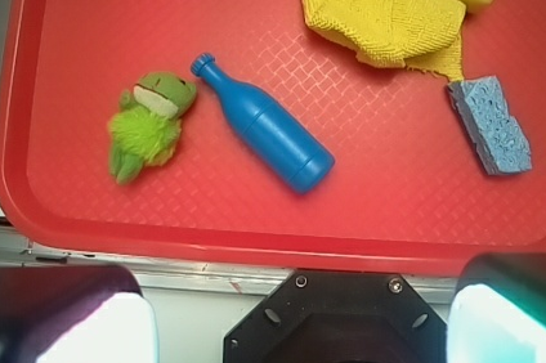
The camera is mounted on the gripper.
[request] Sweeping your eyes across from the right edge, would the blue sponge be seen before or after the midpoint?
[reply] Before
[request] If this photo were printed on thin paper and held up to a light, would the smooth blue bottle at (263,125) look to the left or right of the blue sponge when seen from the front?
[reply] Left
